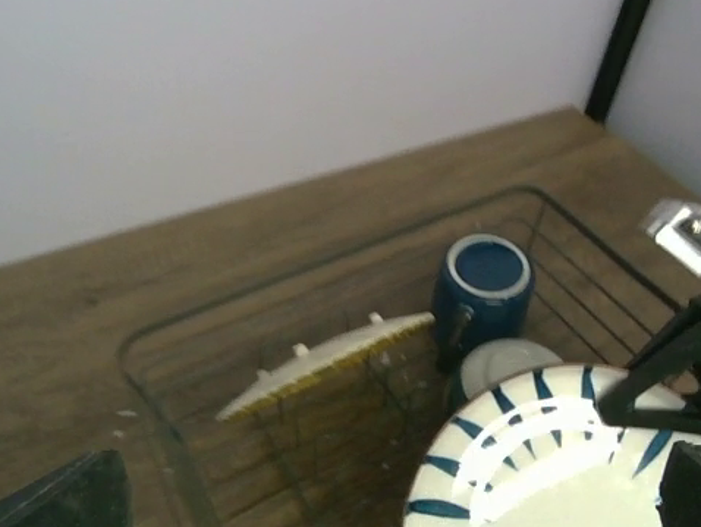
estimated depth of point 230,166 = 68.0 centimeters
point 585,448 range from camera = 32.2 centimeters
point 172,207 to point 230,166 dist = 8.3 centimeters
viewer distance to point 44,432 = 49.5 centimeters
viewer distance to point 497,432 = 32.4 centimeters
